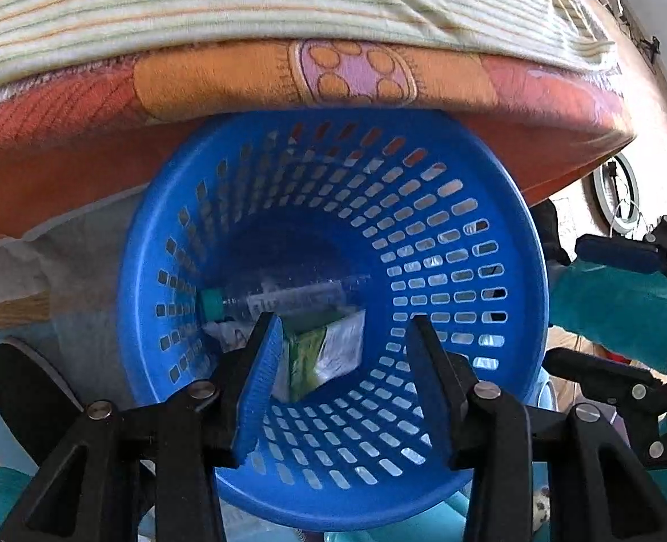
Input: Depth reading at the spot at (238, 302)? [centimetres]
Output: about 35.7 centimetres
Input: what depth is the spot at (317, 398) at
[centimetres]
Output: about 34.8 centimetres
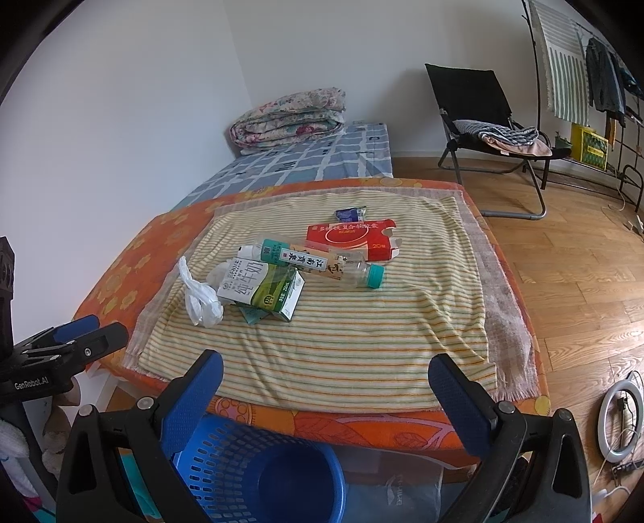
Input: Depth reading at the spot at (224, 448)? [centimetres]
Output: about 33.3 centimetres
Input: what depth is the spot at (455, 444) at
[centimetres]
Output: about 18.8 centimetres
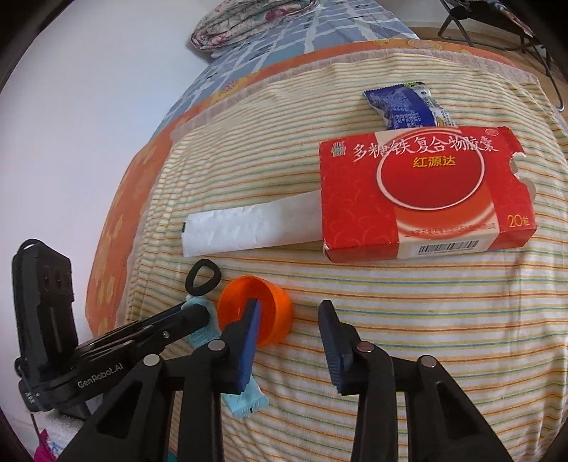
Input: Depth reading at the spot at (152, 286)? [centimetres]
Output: about 22.2 centimetres
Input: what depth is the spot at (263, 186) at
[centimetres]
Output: about 18.5 centimetres
